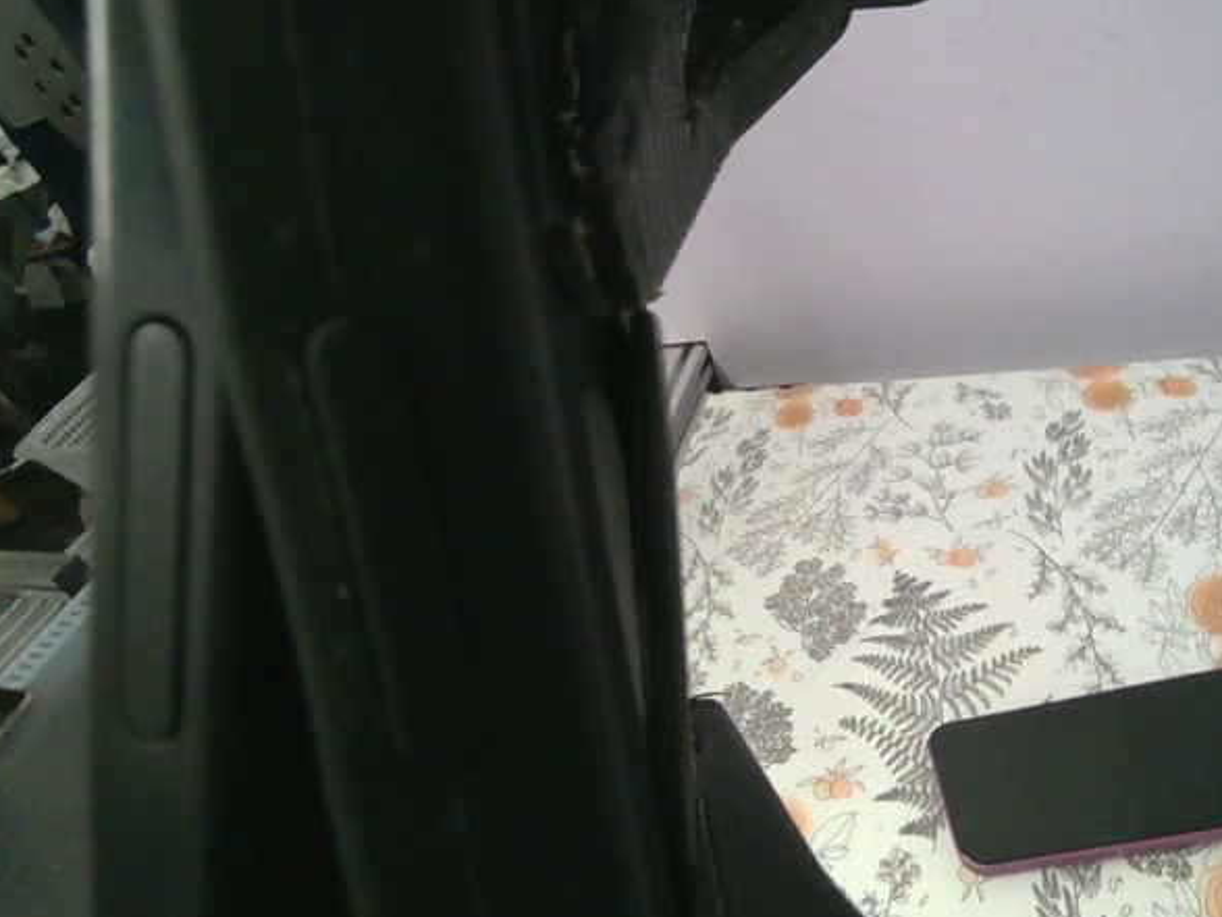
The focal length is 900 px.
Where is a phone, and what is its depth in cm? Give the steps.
Location: (1152, 766)
Edge pixels: (1120, 691), (1151, 848)
Span in the image = sqrt((1151 - 1120)^2 + (848 - 691)^2) = 160 px
Actual span ≈ 6.9 cm
Distance = focal length * actual span / span in the image = 900 * 6.9 / 160 = 38.8 cm
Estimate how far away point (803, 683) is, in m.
0.471
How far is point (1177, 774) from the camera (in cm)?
36.6
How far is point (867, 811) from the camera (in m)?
0.408
